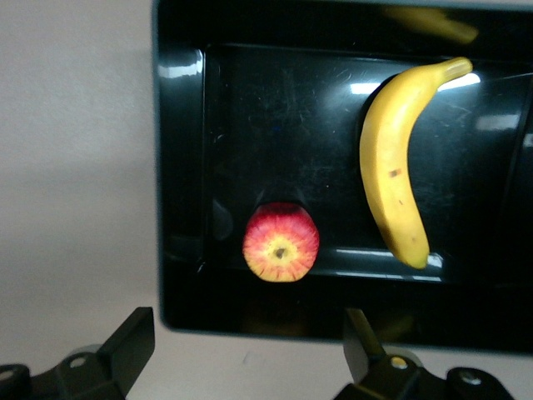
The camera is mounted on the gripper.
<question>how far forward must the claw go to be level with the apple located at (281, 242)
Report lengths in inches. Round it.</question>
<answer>4 in</answer>
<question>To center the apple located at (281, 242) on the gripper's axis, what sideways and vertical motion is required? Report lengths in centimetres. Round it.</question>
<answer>2 cm to the right / 2 cm up</answer>
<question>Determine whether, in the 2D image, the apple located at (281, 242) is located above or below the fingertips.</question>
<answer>above</answer>
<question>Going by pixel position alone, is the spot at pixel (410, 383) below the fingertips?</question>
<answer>yes</answer>
